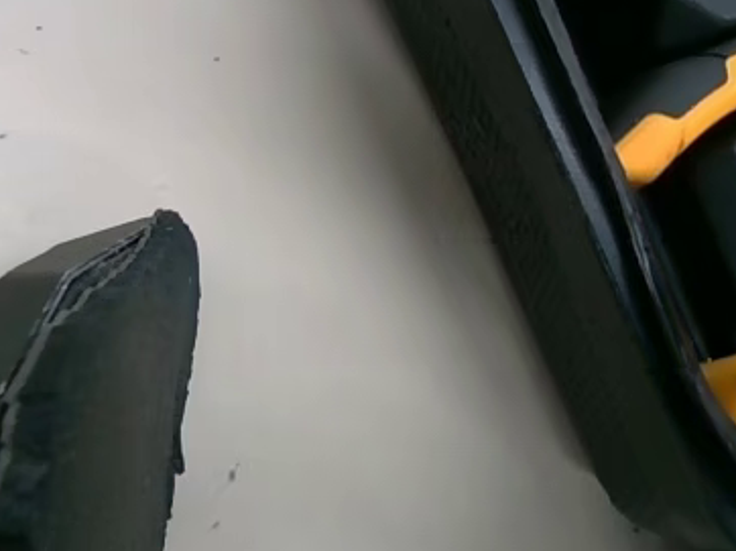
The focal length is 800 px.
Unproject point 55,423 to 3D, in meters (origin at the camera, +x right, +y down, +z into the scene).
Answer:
(-0.024, 0.011, 0.065)

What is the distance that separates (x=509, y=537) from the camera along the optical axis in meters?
0.12

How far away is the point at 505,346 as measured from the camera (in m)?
0.12

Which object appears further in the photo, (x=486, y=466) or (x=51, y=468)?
(x=486, y=466)

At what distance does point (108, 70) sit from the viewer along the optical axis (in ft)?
0.36

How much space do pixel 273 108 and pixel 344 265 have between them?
2.5cm

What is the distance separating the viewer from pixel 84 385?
6.9 centimetres

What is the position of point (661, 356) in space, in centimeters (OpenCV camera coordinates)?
(3.7, 1.0, 9.8)

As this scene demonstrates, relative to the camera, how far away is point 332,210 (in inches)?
4.51

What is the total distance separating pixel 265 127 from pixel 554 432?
0.205 ft

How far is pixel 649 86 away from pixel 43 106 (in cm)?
8.3

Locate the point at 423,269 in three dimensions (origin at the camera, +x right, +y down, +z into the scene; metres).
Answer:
(0.008, -0.001, 0.118)

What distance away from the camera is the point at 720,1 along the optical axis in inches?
4.47

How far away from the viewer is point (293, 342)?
0.363ft

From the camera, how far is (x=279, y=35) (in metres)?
0.12

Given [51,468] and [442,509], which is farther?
[442,509]

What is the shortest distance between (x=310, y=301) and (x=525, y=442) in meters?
0.04

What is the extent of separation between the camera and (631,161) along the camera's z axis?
102 millimetres

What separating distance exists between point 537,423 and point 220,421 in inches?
1.84

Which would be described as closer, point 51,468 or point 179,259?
point 51,468
